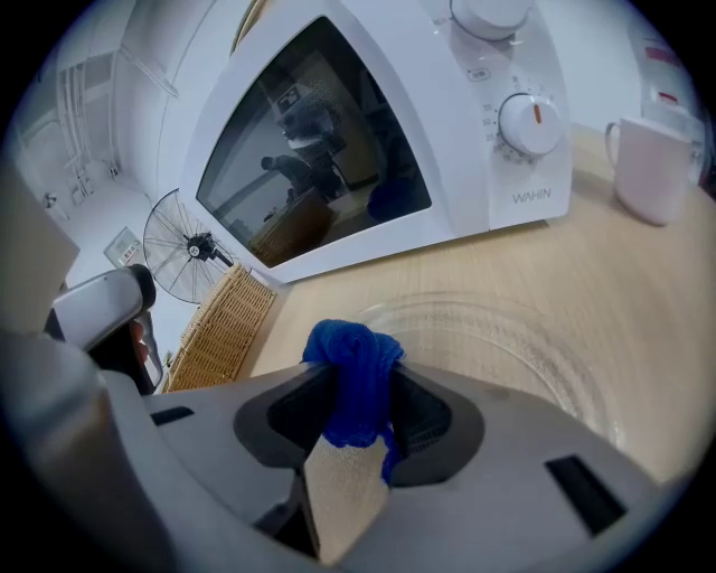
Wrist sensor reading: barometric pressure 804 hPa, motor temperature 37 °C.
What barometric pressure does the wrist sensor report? 804 hPa
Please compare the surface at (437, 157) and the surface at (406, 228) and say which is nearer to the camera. the surface at (437, 157)
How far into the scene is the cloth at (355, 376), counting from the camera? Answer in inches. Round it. 4 in
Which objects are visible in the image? Microwave, mug, glass plate, blue fabric, wicker basket, fan, gripper
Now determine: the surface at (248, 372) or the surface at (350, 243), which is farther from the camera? the surface at (248, 372)
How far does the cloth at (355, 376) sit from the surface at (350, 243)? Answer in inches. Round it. 5 in
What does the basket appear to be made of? The basket appears to be made of woven wicker.
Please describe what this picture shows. A gripper holds a piece of blue fabric above a light wooden surface, in front of a white microwave oven, with a clear glass plate and a pale mug nearby.
